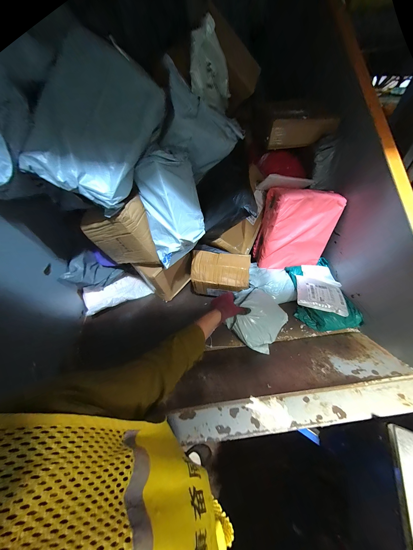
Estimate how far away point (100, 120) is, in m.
0.404
